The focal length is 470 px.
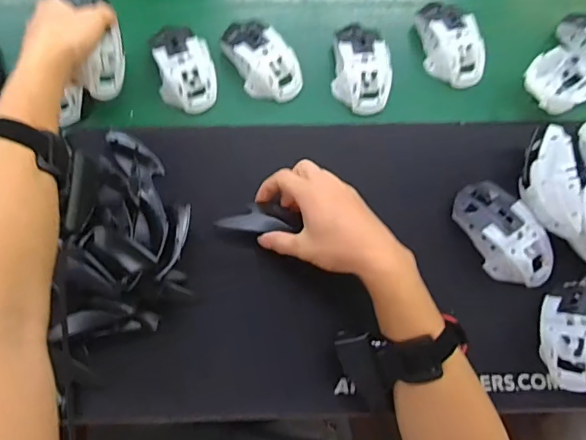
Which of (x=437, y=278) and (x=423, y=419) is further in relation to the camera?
(x=437, y=278)

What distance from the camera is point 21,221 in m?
0.291

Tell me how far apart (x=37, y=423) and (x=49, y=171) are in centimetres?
17.4

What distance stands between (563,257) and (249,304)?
327 mm

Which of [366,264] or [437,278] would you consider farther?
[437,278]

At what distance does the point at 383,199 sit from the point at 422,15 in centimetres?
23.6

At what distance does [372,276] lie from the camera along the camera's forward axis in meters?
0.397

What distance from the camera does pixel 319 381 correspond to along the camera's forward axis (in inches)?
20.20

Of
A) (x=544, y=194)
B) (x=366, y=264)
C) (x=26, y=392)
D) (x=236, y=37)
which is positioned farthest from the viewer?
(x=236, y=37)

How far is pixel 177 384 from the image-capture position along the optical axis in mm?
462

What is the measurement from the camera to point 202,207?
49.5 centimetres

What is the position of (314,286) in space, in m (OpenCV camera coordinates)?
(0.023, 0.073, 0.522)

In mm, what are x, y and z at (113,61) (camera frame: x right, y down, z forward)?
(-193, -170, 495)

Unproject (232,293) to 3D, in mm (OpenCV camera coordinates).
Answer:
(-66, 80, 505)

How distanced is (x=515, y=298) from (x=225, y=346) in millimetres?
302

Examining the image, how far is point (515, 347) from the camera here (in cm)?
49.1

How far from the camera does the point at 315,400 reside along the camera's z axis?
0.508m

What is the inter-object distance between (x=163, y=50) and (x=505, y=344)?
48.4 cm

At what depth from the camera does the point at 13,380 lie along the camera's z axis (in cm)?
24.5

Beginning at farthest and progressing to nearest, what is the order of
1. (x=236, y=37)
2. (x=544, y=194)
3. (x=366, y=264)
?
1. (x=236, y=37)
2. (x=544, y=194)
3. (x=366, y=264)

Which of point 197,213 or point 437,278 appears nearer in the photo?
point 197,213

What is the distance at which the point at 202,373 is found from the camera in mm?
479

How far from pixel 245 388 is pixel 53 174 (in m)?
0.293
